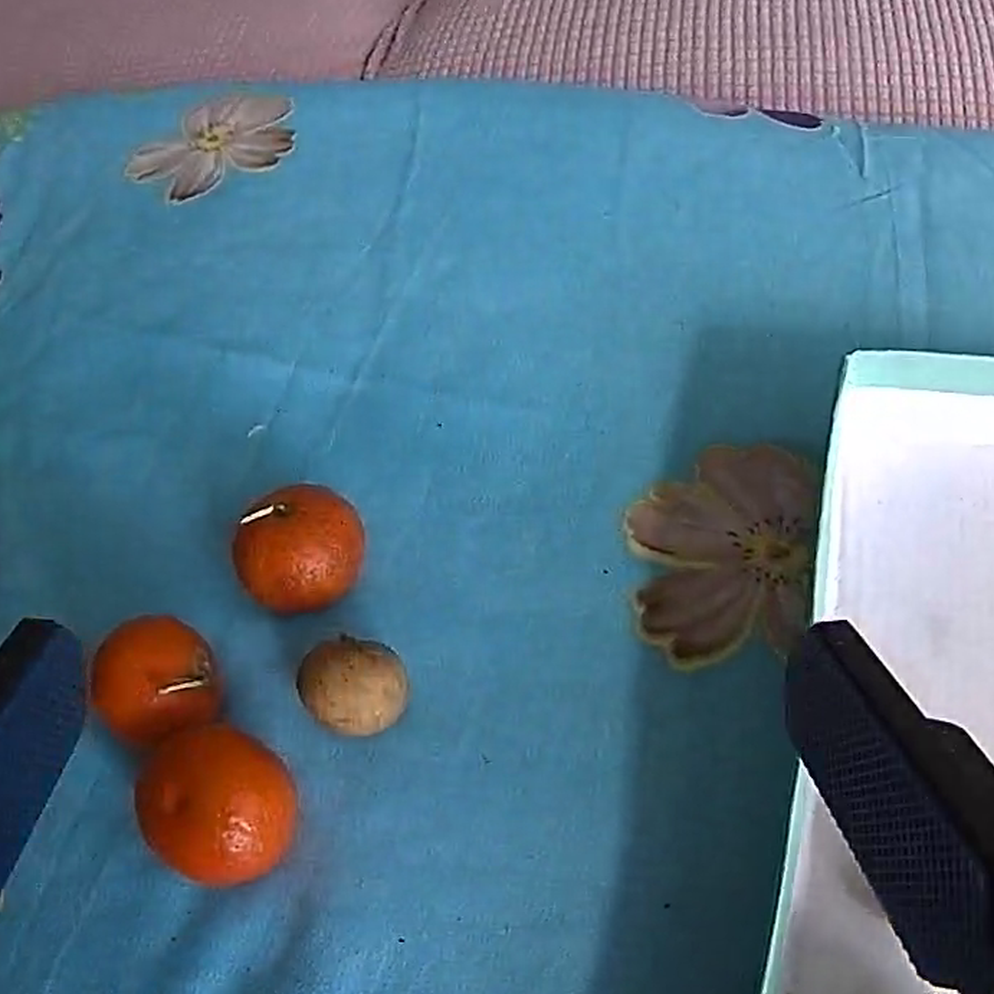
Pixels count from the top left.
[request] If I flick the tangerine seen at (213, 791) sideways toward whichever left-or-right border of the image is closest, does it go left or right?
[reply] Left.
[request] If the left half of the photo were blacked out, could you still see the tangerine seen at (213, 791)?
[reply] No.
